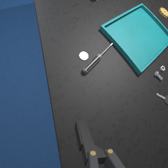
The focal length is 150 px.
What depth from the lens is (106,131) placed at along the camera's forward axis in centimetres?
30.8

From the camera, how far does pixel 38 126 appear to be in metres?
1.02

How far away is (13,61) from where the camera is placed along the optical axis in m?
1.11

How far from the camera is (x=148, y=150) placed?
315mm

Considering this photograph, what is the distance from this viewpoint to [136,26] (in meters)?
0.40

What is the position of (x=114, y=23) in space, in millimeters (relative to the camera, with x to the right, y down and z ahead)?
(93, -167, 389)

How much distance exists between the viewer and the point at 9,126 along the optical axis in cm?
97.2

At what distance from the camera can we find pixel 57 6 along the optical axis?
1.235ft

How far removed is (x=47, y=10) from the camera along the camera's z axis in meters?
0.37

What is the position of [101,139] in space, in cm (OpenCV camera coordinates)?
(4.0, 11.7, 30.1)

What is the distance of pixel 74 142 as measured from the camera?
28.8 centimetres
